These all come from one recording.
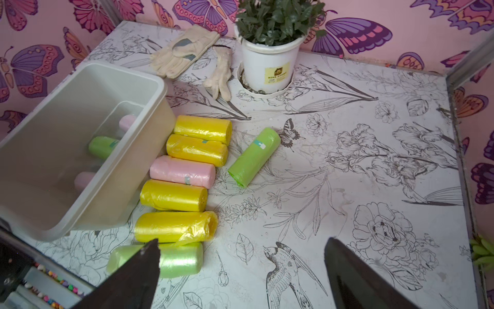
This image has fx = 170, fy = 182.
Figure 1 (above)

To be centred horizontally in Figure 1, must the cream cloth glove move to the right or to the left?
right
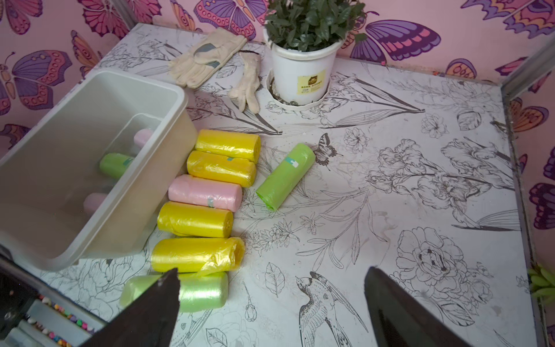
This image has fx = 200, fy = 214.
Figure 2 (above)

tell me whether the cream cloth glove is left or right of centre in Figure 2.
left
